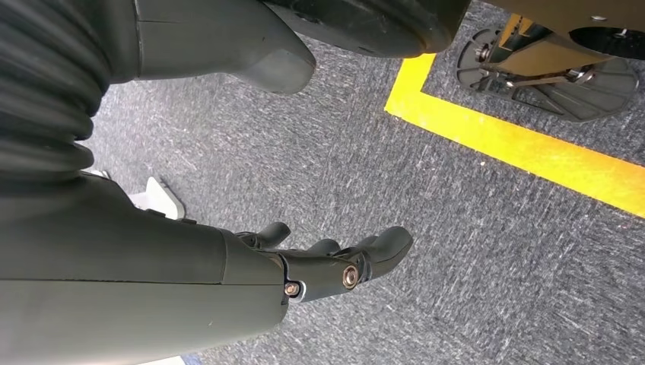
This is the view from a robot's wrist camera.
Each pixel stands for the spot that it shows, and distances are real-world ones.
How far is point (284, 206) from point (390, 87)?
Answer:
39.6 centimetres
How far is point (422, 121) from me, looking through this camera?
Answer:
59.5 centimetres
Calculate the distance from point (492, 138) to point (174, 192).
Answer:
111.9 centimetres
